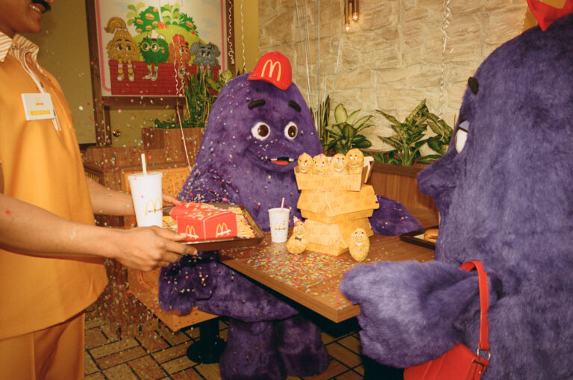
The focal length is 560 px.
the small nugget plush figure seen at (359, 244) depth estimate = 1.7 m.
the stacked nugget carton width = 0.3 m.
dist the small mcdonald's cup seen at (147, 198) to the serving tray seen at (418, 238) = 0.9 m.
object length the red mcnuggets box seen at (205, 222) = 0.2 m.
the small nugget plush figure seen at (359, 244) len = 0.1 m.
